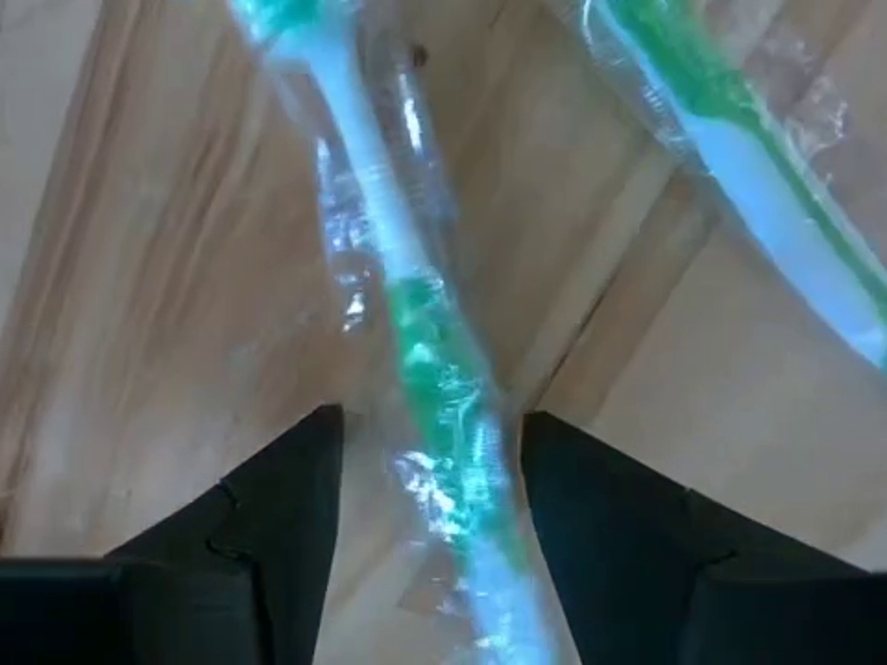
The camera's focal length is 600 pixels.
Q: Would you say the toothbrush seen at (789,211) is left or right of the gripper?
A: right
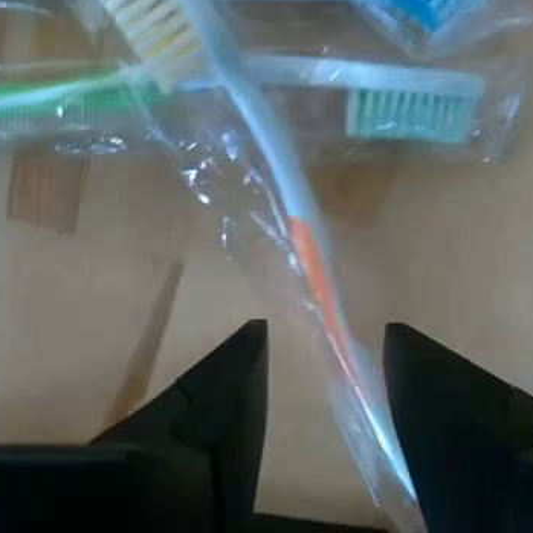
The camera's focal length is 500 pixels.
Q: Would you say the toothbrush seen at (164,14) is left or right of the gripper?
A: left
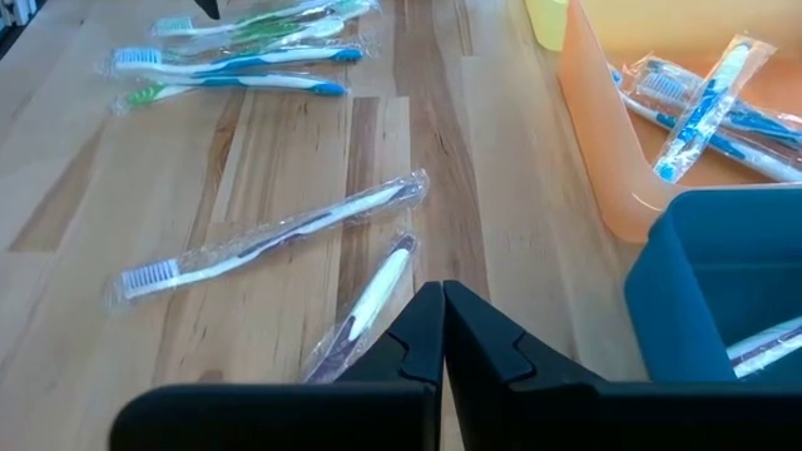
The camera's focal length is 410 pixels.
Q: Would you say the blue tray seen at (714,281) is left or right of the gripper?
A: right
